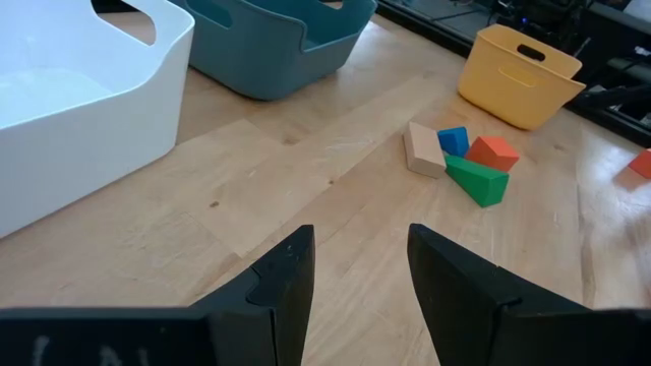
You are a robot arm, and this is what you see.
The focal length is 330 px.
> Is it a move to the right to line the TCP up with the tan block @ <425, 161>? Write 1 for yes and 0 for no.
1
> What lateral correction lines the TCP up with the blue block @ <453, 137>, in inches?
Close to 4.3 in right.
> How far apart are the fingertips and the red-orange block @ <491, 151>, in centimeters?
23.1 cm, roughly.
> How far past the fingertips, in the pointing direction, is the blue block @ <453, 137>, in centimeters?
21.8 cm.
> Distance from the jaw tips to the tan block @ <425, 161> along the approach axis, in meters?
It's 0.168 m.
